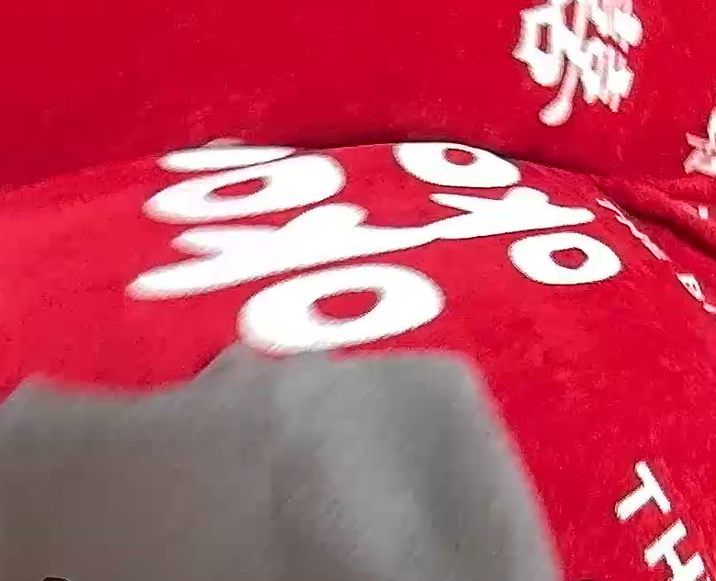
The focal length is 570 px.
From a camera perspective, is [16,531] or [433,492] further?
[433,492]

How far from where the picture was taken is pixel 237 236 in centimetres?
35.0

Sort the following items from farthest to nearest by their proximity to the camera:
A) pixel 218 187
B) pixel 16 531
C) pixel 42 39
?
pixel 218 187 > pixel 42 39 > pixel 16 531

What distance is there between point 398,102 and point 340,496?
35.4cm

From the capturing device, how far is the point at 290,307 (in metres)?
0.308

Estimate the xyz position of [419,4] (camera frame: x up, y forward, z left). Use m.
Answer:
(0.225, 0.398, -0.050)

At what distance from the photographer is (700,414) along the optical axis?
0.324 m

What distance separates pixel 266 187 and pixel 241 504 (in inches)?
10.54

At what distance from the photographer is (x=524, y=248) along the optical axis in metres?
0.413

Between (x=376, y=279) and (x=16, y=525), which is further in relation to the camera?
(x=376, y=279)

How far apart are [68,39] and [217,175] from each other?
0.149m

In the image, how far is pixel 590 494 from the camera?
257 mm

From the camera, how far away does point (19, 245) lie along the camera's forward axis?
1.033 feet

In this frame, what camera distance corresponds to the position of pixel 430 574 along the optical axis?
16.5 cm

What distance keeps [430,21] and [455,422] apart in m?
0.335

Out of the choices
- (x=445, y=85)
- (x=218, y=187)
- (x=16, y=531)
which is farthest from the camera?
(x=445, y=85)

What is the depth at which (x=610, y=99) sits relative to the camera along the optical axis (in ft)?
1.746

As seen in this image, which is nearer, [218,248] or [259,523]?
[259,523]

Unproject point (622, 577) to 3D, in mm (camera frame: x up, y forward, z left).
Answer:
(-131, 227, -132)

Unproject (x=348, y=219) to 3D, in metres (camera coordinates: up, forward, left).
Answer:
(0.049, 0.387, 0.006)

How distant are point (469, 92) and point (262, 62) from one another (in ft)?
0.595

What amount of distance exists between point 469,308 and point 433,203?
12.5 centimetres

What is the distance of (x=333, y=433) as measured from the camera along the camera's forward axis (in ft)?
0.666
